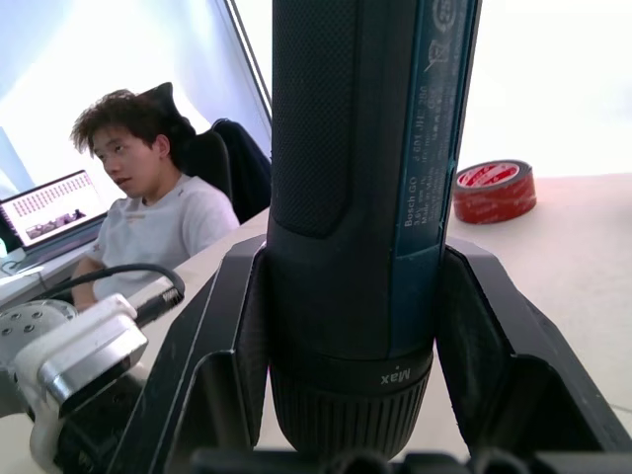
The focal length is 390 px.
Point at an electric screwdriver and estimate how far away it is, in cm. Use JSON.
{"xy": [371, 73], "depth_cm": 5.8}
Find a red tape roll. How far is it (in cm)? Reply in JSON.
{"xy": [495, 192], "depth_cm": 51.4}
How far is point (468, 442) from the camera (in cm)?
6.7
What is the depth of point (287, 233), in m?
0.073
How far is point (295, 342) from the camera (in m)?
0.080
